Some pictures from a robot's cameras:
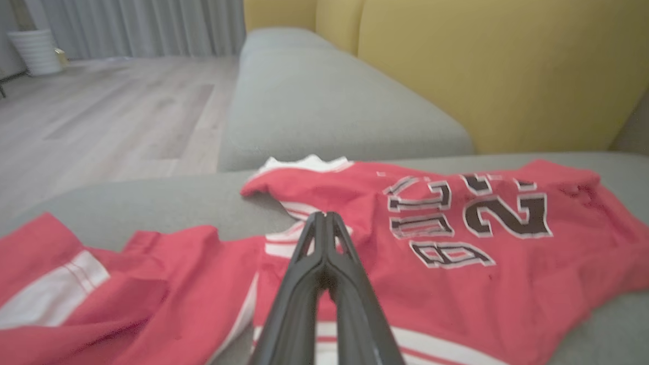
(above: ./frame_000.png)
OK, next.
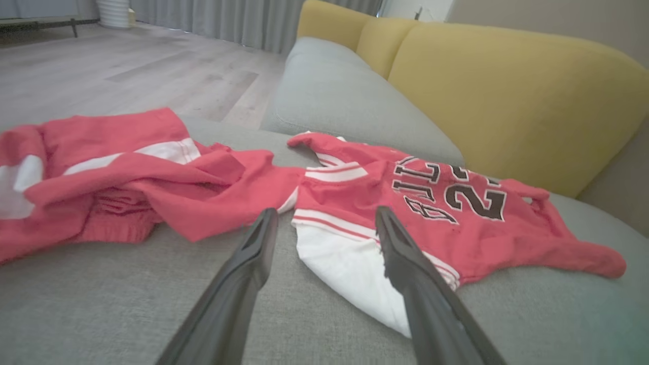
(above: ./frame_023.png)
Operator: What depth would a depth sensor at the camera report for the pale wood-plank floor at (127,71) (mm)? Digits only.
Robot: 1506
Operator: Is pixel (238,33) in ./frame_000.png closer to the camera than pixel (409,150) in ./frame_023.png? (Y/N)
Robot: N.
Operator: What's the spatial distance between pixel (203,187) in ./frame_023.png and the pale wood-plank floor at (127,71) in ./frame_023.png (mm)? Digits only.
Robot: 1882
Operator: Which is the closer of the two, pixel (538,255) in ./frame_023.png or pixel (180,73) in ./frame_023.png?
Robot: pixel (538,255) in ./frame_023.png
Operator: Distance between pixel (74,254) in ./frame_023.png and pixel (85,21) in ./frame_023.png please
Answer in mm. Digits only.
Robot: 3411
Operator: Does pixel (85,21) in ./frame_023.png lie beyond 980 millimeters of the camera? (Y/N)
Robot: Y.
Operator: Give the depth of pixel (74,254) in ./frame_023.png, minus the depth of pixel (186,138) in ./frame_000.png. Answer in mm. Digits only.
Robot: -1128
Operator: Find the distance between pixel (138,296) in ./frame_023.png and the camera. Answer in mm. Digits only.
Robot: 160
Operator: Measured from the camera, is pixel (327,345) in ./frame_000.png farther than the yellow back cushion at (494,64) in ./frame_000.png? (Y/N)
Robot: N.
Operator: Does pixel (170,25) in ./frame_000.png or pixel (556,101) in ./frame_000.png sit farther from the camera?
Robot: pixel (170,25) in ./frame_000.png
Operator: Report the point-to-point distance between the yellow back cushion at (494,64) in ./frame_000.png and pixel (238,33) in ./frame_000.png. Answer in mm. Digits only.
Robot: 3290
